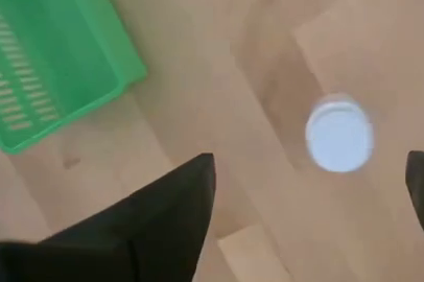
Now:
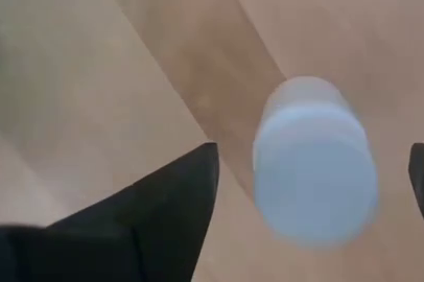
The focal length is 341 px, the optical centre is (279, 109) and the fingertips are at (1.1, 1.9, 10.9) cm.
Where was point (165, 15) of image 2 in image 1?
[254, 53]
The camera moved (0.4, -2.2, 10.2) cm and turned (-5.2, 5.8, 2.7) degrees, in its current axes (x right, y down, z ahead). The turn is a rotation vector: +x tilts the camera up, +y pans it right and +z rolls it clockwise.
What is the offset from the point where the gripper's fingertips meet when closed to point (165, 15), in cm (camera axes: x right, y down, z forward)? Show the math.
Same point in image 1: (254, 53)
Lens distortion: small
With the camera's turn undone = (254, 53) rotated by (5.2, -5.8, -2.7) degrees = (215, 22)
Parallax in x = 215 - 165 = 50 px
Pixels from centre = 215 - 279 = -64 px
Depth = (focal length × move right - pixels from centre × move ahead) / parallax = (341 × 0.4 - (-64) × 10.2) / 50 = (136.4 - (-652.8)) / 50 = 789.2 / 50 = 15.8 cm
Right of the camera = (x - centre x) × depth / focal length = (165 - 279) × 15.8 / 341 = -5.3 cm
Down from the camera = (y - centre y) × depth / focal length = (15 - 109) × 15.8 / 341 = -4.4 cm
From the fingertips = (right, down, depth) - fingertips = (-5.3, -4.4, 15.8) - (1.1, 1.9, 10.9) = (-6.4, -6.3, 4.9) cm
Would closing now pinch that exact spot? no
